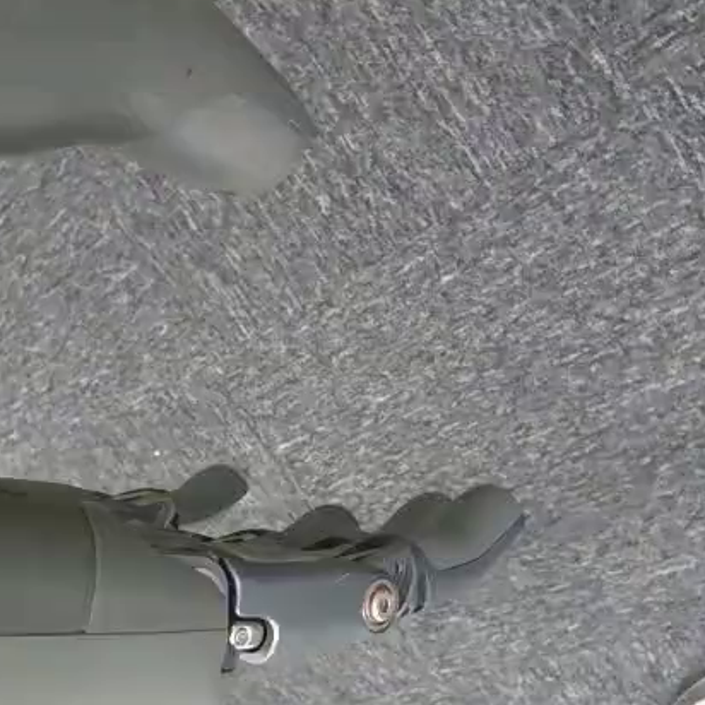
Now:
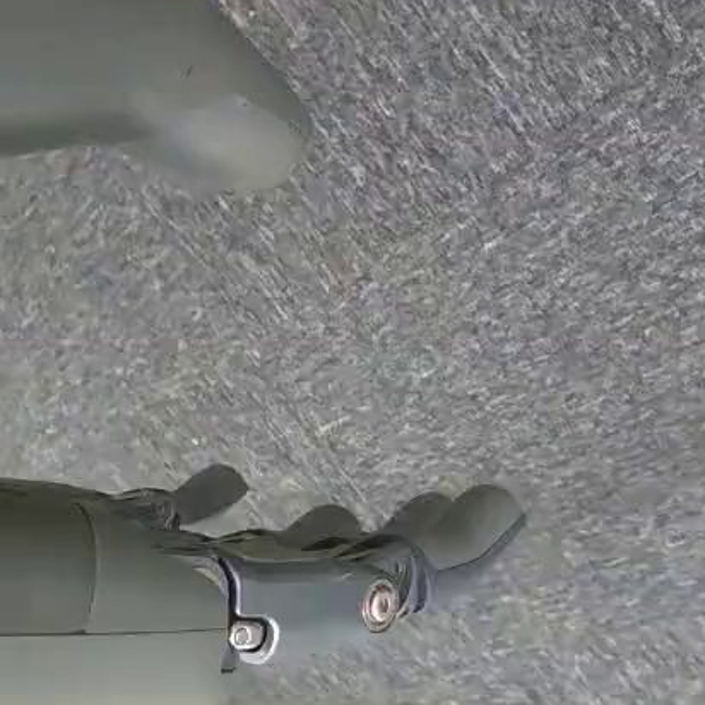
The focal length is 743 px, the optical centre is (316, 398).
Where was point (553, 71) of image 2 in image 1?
[510, 117]
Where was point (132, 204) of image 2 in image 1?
[103, 219]
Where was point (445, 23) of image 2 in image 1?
[411, 66]
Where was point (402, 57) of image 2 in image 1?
[370, 95]
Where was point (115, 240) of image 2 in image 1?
[85, 253]
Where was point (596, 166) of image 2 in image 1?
[548, 210]
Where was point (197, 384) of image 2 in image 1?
[161, 397]
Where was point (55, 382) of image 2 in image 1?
[20, 388]
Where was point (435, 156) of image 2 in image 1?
[397, 191]
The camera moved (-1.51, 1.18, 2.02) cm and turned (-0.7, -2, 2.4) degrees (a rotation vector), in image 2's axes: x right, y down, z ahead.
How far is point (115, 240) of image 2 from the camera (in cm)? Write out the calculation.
Match in image 1: (85, 253)
Lens distortion: small
With the camera's turn undone = (85, 253) rotated by (0.7, 2, -2.4) degrees = (107, 254)
Shift in y = 254 - 240 = 14 px
Pixels from centre = 254 - 398 = -144 px
Depth = (focal length * move down - pixels from centre * move ahead) / shift = (743 * 1.18 - (-144) * 2.02) / 14 = (876.74 - (-290.88)) / 14 = 1167.62 / 14 = 83.4 cm
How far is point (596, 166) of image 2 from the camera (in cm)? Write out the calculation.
Match in image 1: (548, 210)
Lens distortion: small
With the camera's turn undone = (548, 210) rotated by (0.7, 2, -2.4) degrees = (569, 188)
Shift in x = 569 - 596 = -27 px
Pixels from centre = 569 - 316 = 253 px
Depth = (focal length * move right - pixels from centre * move ahead) / shift = (743 * (-1.51) - 253 * 2.02) / (-27) = (-1121.93 - 511.06) / (-27) = -1632.99 / (-27) = 60.5 cm
